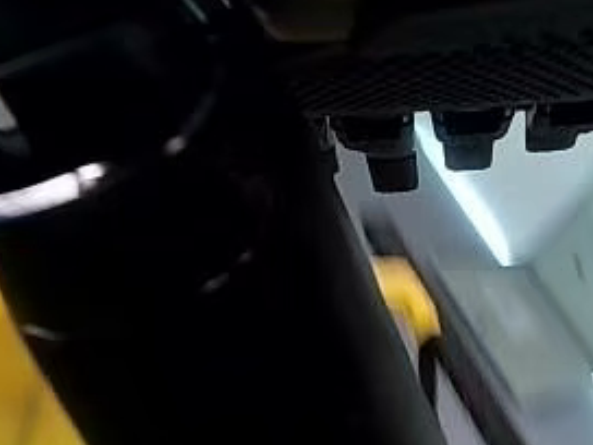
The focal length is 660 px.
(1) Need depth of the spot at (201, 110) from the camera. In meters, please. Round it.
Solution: About 0.05 meters.
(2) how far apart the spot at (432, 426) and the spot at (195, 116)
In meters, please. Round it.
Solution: About 0.04 meters.
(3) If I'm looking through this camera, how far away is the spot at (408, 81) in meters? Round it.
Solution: About 0.07 meters.
